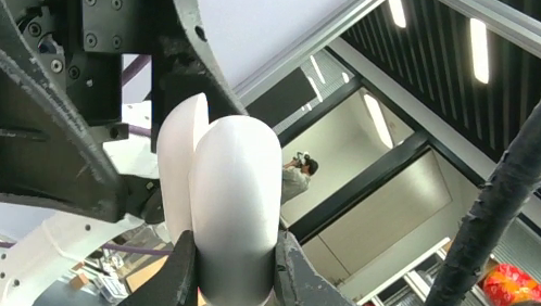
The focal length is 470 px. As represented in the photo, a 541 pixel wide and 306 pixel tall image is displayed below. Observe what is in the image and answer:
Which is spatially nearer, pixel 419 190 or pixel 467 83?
pixel 467 83

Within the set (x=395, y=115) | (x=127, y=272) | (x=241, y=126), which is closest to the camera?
(x=241, y=126)

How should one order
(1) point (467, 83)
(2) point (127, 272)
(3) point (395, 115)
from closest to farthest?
1. (2) point (127, 272)
2. (1) point (467, 83)
3. (3) point (395, 115)

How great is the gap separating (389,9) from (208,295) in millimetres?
4114

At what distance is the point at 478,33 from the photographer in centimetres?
303.2

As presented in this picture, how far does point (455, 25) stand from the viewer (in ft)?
10.860

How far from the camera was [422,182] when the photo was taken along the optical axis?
4342mm

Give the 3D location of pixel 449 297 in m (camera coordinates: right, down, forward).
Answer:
(0.039, 0.032, 0.104)

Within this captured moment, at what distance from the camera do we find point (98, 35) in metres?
0.216

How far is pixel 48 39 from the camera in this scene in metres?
0.212

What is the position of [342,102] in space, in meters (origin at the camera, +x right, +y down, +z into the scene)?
(0.693, -0.485, 4.673)

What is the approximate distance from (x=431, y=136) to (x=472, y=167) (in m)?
0.452

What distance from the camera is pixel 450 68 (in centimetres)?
376.6

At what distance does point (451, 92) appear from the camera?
13.078 ft

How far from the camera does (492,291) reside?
315.4 centimetres

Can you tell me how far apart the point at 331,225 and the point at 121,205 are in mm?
4266

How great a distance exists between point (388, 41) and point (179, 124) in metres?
4.500

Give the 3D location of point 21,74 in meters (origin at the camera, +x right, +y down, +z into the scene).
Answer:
(-0.079, -0.025, 0.144)

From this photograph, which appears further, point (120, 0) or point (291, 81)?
point (291, 81)

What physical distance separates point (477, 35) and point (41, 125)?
329.1 cm

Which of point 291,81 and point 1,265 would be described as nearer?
point 1,265

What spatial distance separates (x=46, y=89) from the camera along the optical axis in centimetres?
14.6

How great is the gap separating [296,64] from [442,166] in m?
3.758
